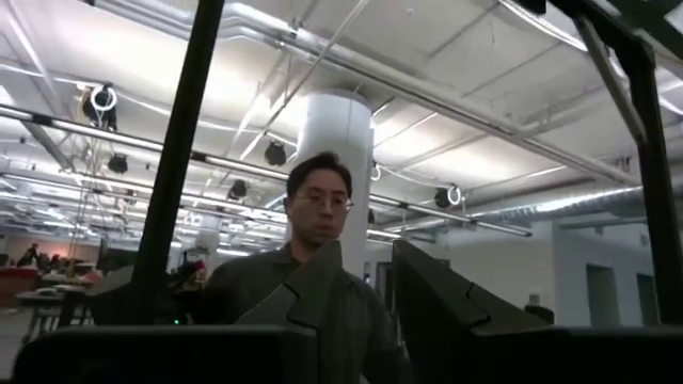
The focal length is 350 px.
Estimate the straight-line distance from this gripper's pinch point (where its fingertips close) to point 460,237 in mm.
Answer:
5861

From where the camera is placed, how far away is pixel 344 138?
10.435 feet

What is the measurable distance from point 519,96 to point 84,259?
5.829 metres

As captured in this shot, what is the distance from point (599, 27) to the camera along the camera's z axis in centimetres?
65.2

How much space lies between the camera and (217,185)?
5143 mm

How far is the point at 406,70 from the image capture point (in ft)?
9.893

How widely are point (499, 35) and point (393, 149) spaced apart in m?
1.936

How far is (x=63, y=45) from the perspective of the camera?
3031 mm

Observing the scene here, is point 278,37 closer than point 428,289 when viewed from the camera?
No

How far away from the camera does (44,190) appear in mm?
4808

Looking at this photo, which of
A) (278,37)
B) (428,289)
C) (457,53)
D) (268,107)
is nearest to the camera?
(428,289)

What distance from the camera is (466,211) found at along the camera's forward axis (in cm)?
539.7

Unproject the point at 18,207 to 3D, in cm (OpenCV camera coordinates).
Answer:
(-443.3, 16.6, 474.0)

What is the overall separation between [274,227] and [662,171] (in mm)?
4973

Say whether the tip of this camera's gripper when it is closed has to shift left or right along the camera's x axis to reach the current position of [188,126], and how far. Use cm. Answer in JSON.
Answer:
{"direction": "left", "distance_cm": 13.7}

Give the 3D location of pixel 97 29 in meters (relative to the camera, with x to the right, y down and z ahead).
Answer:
(-1.996, -1.377, 2.832)

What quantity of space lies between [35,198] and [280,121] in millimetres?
3784

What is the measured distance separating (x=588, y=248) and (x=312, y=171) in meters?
5.438

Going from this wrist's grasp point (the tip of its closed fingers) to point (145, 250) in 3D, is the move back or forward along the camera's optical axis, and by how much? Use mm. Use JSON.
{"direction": "forward", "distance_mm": 152}

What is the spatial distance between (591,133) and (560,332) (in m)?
4.528

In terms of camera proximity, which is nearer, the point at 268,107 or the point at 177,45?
the point at 177,45

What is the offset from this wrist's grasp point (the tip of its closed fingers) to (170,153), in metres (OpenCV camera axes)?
(-0.148, -0.053, 0.172)

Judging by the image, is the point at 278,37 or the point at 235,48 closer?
the point at 278,37

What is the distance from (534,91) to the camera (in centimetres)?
315.8

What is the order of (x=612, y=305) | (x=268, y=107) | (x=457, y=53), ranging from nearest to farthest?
(x=457, y=53) < (x=268, y=107) < (x=612, y=305)

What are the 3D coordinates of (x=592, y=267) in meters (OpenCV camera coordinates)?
(3.525, 0.996, 4.742)

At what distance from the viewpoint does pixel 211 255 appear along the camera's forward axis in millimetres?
4940
